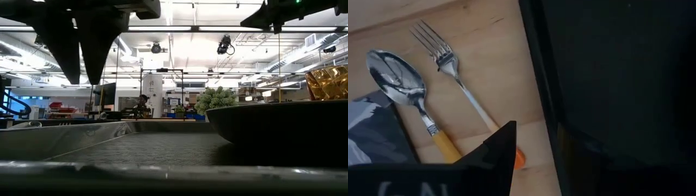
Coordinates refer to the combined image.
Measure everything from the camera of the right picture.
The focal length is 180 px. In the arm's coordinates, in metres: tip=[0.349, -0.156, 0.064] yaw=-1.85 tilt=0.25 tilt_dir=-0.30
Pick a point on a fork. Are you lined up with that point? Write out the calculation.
Fork: pixel (454, 76)
Where the gripper would land: (533, 112)
Offset right in the image ~ -0.078 m
Offset up in the image ~ 0.037 m
Image right, in the arm's axes = (cos(yaw), sin(yaw)) = (cos(-1.85), sin(-1.85)) = (-0.276, -0.961)
Image up, in the arm's axes = (-sin(yaw), cos(yaw)) = (0.961, -0.276)
Move = offset right * image right + offset up * image up = -0.078 * (-0.276, -0.961) + 0.037 * (0.961, -0.276) = (0.057, 0.065) m
Target = tip + move = (0.349, -0.156) + (0.057, 0.065) = (0.406, -0.091) m
Length of the move = sqrt(0.057**2 + 0.065**2) = 0.086 m
Lined up (within 0.02 m)? 0.086 >= 0.02, so no
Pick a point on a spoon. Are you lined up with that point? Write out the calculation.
Spoon: pixel (399, 82)
Where the gripper would land: (533, 112)
Offset right in the image ~ -0.131 m
Offset up in the image ~ 0.031 m
Image right, in the arm's axes = (cos(yaw), sin(yaw)) = (cos(-1.85), sin(-1.85)) = (-0.276, -0.961)
Image up, in the arm's axes = (-sin(yaw), cos(yaw)) = (0.961, -0.276)
Move = offset right * image right + offset up * image up = -0.131 * (-0.276, -0.961) + 0.031 * (0.961, -0.276) = (0.066, 0.117) m
Target = tip + move = (0.349, -0.156) + (0.066, 0.117) = (0.415, -0.039) m
Length of the move = sqrt(0.066**2 + 0.117**2) = 0.134 m
Lined up (within 0.02 m)? 0.134 >= 0.02, so no
